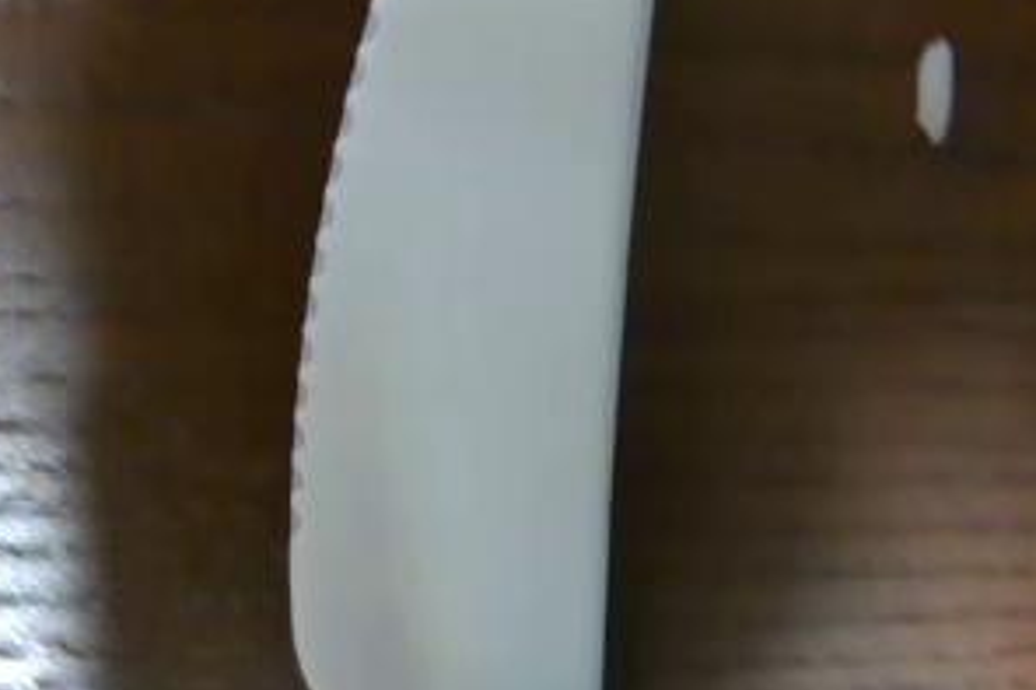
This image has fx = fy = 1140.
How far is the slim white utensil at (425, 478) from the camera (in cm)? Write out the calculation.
Physical span ≈ 2.3 cm
Opposite edges: (298, 471), (605, 489)
Apparent span = √((605 - 298)² + (489 - 471)²) = 308 px
Distance from the camera = focal length · physical span / apparent span = 1140 · 2.3 / 308 = 8.5 cm
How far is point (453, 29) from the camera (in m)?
0.073
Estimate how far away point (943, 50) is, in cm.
7.7
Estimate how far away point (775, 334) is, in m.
0.083
